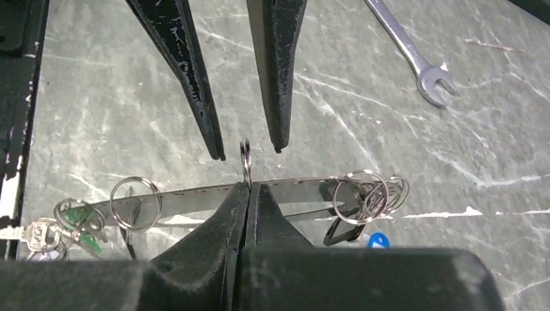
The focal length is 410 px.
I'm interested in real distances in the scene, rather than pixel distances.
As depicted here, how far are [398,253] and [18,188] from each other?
1.090ft

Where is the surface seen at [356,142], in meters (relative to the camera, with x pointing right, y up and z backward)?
(0.082, 0.013, -0.415)

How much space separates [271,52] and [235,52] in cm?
28.7

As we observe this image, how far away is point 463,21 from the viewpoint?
54.0 centimetres

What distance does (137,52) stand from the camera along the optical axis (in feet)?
1.208

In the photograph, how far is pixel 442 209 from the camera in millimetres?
423

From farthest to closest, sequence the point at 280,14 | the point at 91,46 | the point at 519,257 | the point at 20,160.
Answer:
1. the point at 519,257
2. the point at 91,46
3. the point at 20,160
4. the point at 280,14

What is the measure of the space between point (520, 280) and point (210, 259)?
0.448m

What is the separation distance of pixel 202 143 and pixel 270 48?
9.51 inches

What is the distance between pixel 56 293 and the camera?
0.109ft

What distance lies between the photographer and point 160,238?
322mm

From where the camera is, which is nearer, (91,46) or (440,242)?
(91,46)

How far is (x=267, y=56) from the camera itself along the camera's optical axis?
13.0cm

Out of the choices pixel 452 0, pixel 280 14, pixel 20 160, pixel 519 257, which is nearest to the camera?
pixel 280 14

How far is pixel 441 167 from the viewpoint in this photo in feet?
1.448

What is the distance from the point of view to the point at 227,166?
0.361 meters

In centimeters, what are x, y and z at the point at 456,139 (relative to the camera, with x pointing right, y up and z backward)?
(20.5, 1.9, -46.3)

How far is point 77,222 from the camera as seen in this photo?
0.297 meters

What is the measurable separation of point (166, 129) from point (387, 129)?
22.9 cm

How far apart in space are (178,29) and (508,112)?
0.504 m

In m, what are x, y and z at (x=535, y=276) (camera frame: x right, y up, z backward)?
(0.274, -0.127, -0.435)

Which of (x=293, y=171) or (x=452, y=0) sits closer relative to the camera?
(x=293, y=171)

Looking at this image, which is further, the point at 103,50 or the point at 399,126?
the point at 399,126
